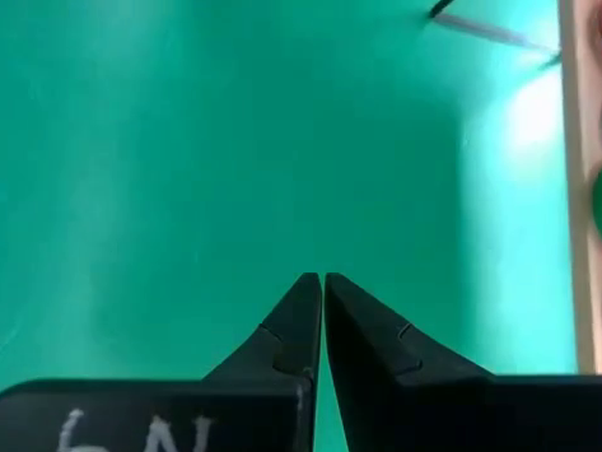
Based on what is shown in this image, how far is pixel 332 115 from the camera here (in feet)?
1.203

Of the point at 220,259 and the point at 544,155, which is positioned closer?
the point at 220,259

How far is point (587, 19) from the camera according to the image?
0.274 m

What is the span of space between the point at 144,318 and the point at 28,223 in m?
0.102

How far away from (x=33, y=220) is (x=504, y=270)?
1.363 ft

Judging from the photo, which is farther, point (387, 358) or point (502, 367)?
point (502, 367)

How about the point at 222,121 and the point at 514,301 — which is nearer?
the point at 222,121

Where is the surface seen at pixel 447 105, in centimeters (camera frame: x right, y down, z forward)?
(14.6, -12.1, 41.4)

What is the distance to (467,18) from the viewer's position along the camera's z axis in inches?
17.14

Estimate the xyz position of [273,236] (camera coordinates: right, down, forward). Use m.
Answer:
(-0.023, 0.008, 0.336)

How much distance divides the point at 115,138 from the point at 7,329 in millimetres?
149

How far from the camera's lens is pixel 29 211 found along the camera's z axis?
276 millimetres

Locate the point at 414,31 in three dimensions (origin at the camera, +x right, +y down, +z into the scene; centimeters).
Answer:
(11.2, -19.3, 40.9)

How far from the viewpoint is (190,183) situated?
1.038 ft

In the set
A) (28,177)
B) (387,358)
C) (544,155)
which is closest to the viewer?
(387,358)

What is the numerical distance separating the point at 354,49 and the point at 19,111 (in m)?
0.279

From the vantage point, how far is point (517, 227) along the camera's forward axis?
431 millimetres

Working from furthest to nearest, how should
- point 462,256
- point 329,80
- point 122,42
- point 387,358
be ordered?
point 462,256
point 329,80
point 122,42
point 387,358

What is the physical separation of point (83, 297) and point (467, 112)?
0.388m

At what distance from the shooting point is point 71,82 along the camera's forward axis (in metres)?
0.293

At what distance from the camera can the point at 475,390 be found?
3.7 centimetres

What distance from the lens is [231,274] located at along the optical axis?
1.053 ft

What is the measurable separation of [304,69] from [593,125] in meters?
0.220
